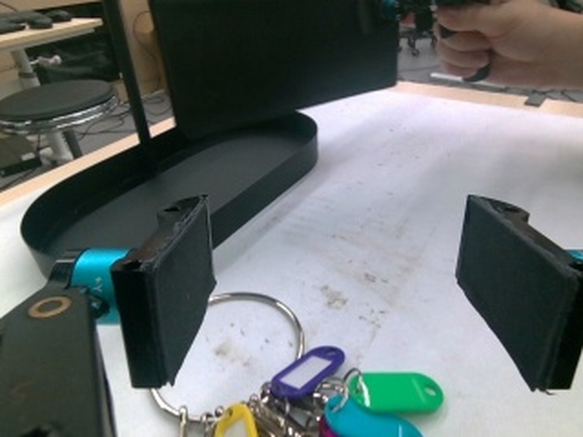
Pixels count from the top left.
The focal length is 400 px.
The camera depth at the point at (11, 60) is 163 cm.
Judging by eye, the point at (303, 319) is 24 cm from the camera.
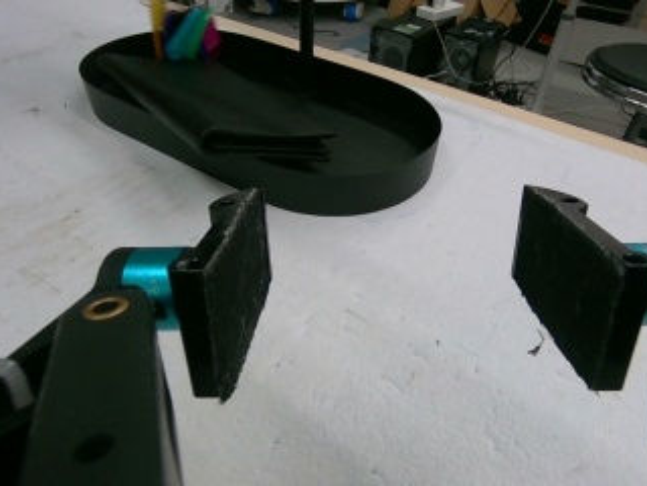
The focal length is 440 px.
The camera depth at the point at (280, 27) is 246 cm.
Judging by eye, the point at (538, 203) is 10 cm from the camera.
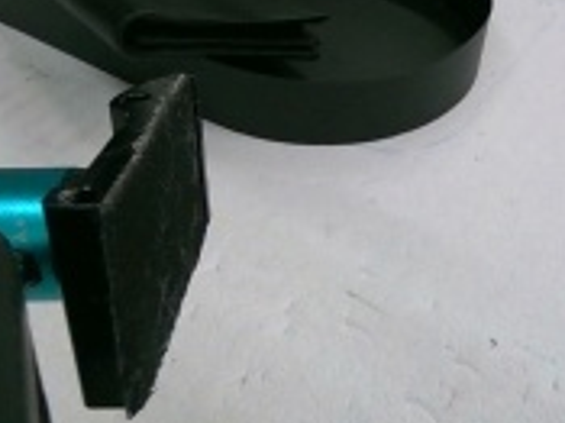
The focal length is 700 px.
The camera depth at the point at (408, 121) is 27 cm.
Judging by eye, the point at (150, 166) is 9 cm from the camera.
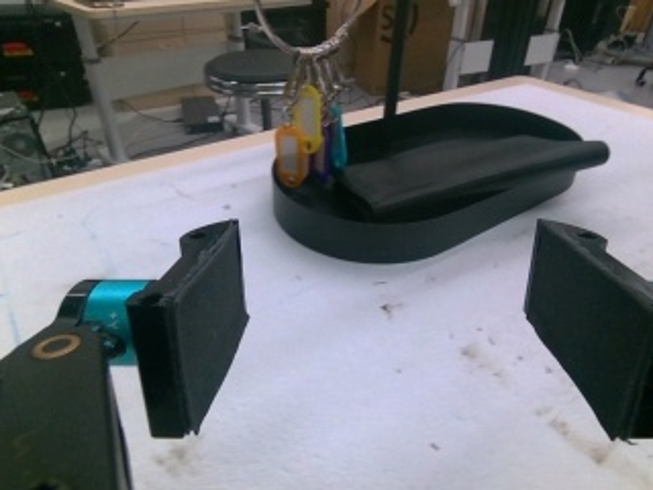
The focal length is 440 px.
The camera depth at the point at (615, 211) is 34 cm.
Judging by eye, the point at (35, 35) is 218 cm from the camera.
